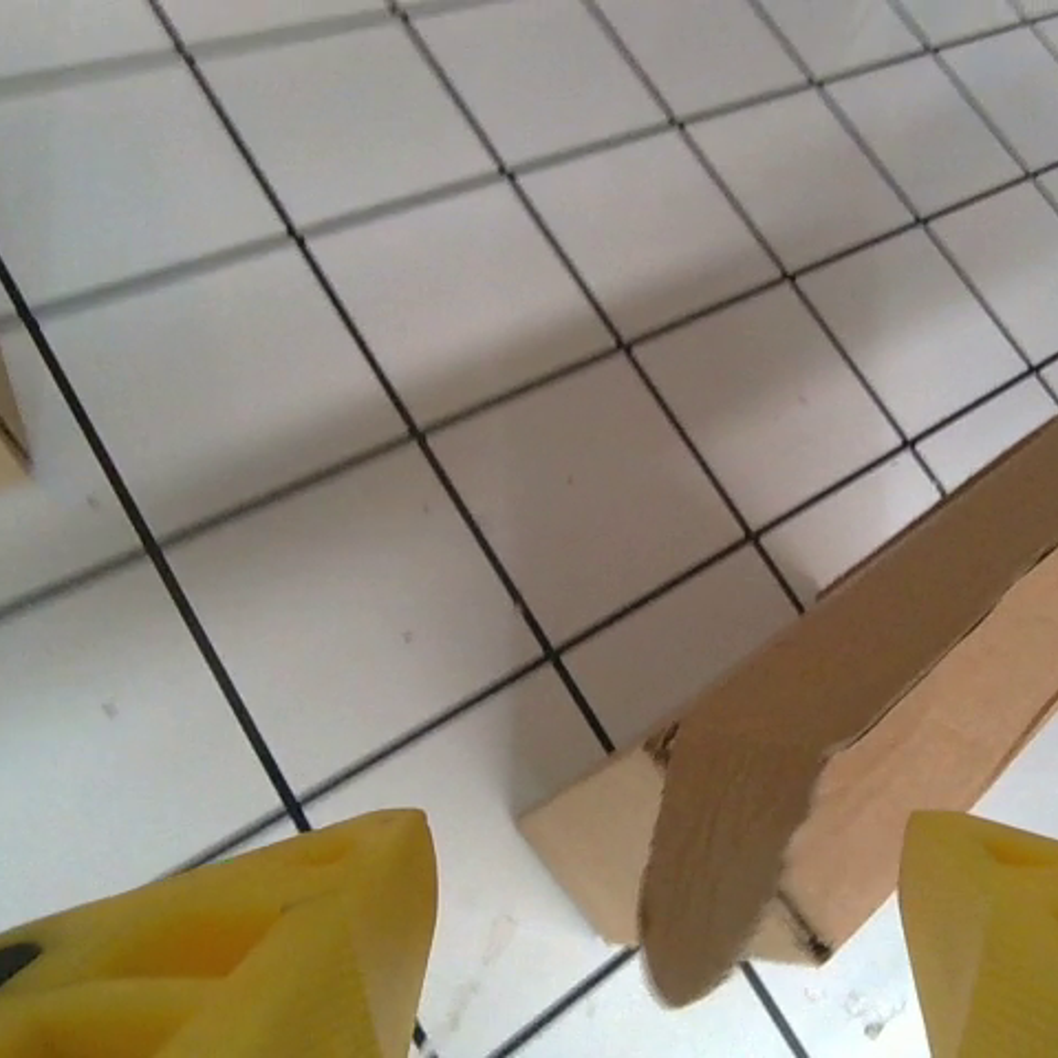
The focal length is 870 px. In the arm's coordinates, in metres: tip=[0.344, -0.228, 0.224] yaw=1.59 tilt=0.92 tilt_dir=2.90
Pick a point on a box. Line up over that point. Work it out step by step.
Box: at (922, 640)
Where the gripper would land: (447, 896)
Offset right in the picture ≈ 0.059 m
Offset up in the picture ≈ 0.038 m
Picture right, in the arm's axes = (cos(yaw), sin(yaw)) = (cos(1.59), sin(1.59)) = (-0.019, 1.000)
Picture up, in the arm's axes = (-sin(yaw), cos(yaw)) = (-1.000, -0.019)
Move = offset right × picture right + offset up × picture up = 0.059 × (-0.019, 1.000) + 0.038 × (-1.000, -0.019) = (-0.039, 0.058) m
Goal = tip + move = (0.344, -0.228) + (-0.039, 0.058) = (0.305, -0.170) m
Distance to move = √((-0.039)² + 0.058²) = 0.070 m
Already lined up (within 0.02 m)? 0.070 ≥ 0.02, so no
